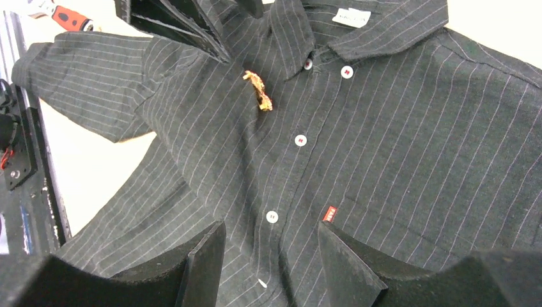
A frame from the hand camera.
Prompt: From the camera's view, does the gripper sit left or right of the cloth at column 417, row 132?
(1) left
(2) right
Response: 1

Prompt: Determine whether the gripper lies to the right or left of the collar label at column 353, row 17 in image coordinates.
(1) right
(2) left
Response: 2

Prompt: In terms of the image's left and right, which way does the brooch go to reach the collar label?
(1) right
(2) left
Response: 1

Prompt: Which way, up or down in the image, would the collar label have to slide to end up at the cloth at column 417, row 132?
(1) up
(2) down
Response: 2

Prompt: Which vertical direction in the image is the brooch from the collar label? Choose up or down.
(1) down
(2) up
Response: 1

